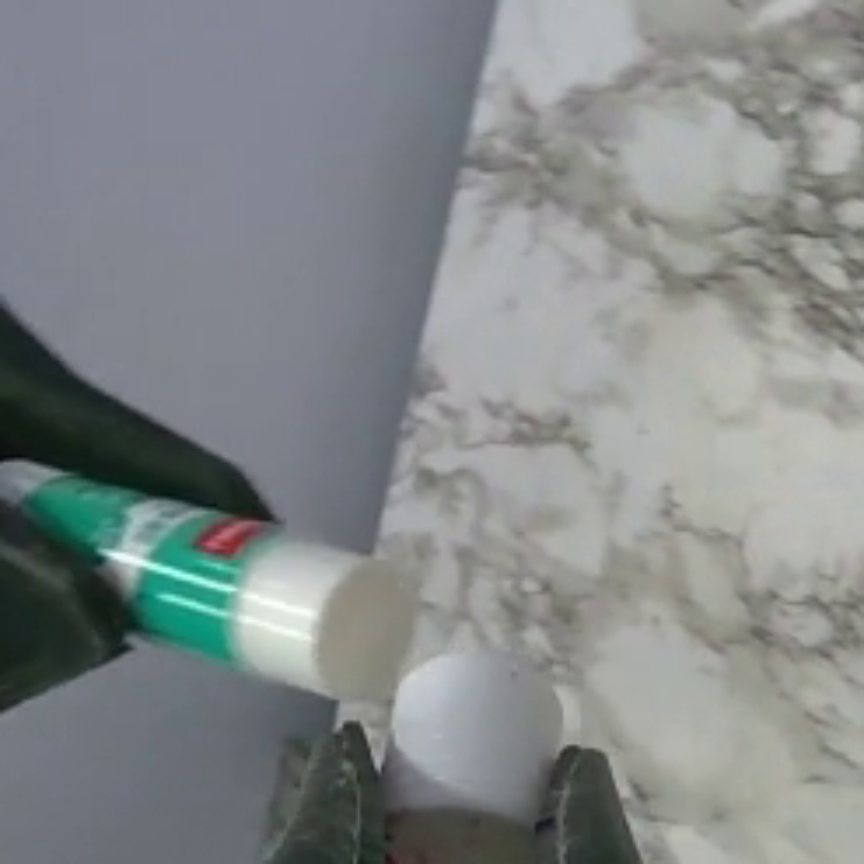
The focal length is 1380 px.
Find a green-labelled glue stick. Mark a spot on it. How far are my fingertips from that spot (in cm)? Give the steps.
Where the fingertips would meet: pixel (495, 777), depth ≈ 14.9 cm
Green-labelled glue stick: pixel (302, 613), depth ≈ 15.7 cm
Forward = object depth - fingertip depth = 15.7 - 14.9 = 0.8 cm
Right of the fingertips ≈ -2.2 cm
Down from the fingertips ≈ -1.8 cm
Straight-line distance = √(forward² + right² + down²) = √(0.8² + (-2.2)² + (-1.8)²) = 3.0 cm
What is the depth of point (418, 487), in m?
0.744
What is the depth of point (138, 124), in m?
0.697
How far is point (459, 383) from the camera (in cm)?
71.4
